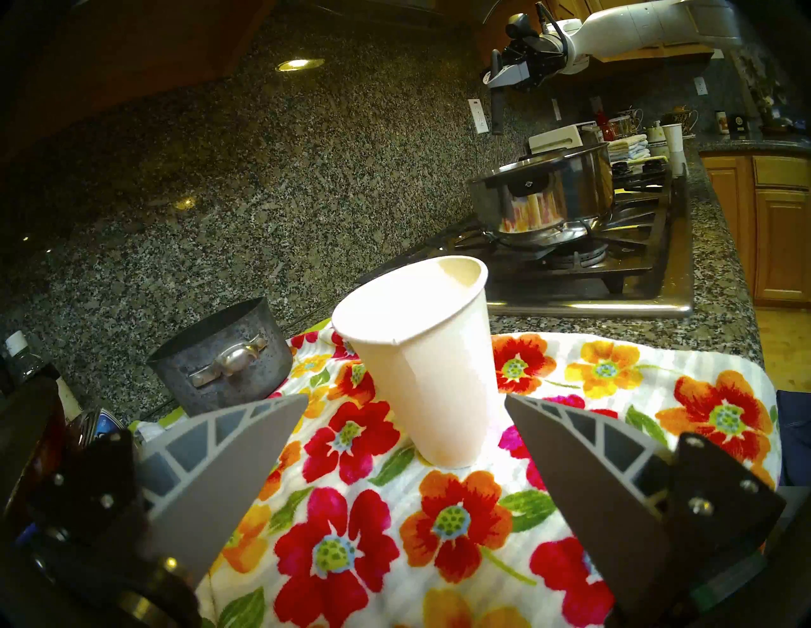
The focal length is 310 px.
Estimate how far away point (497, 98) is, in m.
0.42
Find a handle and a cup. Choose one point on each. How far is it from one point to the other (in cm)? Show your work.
Handle: pixel (238, 356), depth ≈ 30.2 cm
Cup: pixel (406, 361), depth ≈ 13.0 cm
Offset in the image plane ≈ 17.2 cm
Depth offset = 30.2 - 13.0 = 17.2 cm
Total distance = √(offset in the image plane² + depth offset²) = √(17.2² + 17.2²) = 24.3 cm
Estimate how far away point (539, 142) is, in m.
1.09
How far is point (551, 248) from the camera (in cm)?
36.1
